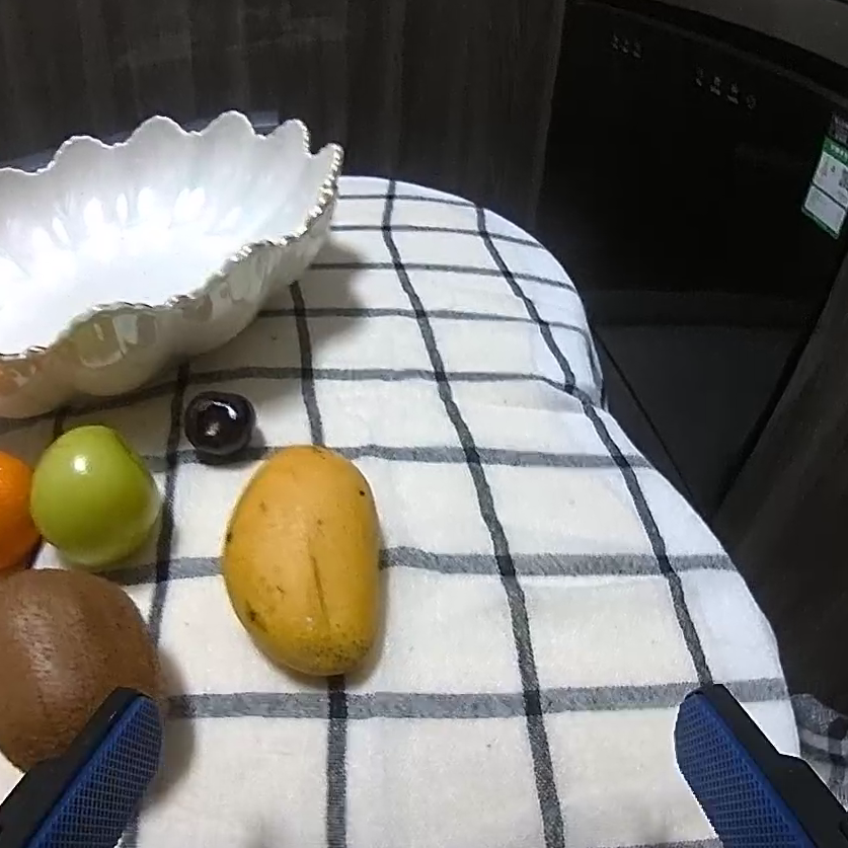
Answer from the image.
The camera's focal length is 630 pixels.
- From the viewpoint of someone standing in front of the camera but facing toward the lens, on which side, right or left, does the mango sit relative to the kiwi?
- Left.
- Which arrow key, right or left, moves a cursor on this image from the mango toward the kiwi?
- Left.
